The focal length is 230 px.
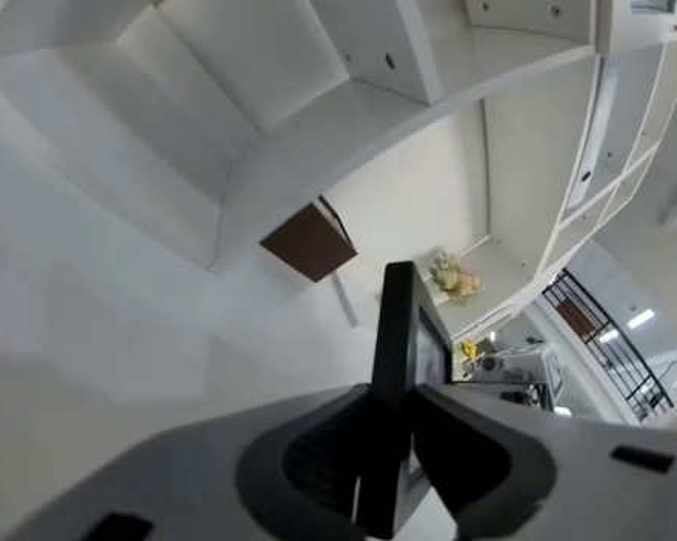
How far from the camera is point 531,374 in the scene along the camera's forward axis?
179mm

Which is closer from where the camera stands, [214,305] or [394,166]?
[214,305]

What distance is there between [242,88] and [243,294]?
0.308m

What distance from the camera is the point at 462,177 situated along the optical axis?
20.61 inches

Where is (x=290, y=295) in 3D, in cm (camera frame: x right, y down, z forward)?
(-6.8, 3.5, 33.0)

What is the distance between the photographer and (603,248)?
10.248 ft

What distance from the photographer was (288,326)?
0.282m

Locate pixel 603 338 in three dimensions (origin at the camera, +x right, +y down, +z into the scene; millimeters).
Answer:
(4778, 1347, 2433)

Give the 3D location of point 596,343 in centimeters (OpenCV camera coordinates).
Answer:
(458.7, 141.8, 249.0)

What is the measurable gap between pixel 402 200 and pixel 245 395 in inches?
19.81

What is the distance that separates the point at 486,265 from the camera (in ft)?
2.357

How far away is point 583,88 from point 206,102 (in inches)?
20.83

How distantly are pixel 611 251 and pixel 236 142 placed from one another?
21.769 feet

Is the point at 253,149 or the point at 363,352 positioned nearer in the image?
the point at 253,149

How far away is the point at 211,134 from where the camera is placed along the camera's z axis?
1.055 ft

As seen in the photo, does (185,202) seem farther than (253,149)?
No

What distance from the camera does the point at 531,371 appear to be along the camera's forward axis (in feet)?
0.589

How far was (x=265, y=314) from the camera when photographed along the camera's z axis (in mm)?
259

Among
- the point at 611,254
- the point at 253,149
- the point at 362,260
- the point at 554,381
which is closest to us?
the point at 554,381

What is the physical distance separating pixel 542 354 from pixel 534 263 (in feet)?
1.767

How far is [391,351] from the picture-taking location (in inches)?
3.92

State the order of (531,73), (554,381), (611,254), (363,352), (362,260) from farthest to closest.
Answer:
(611,254), (362,260), (363,352), (554,381), (531,73)

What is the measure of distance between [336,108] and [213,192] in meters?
0.181
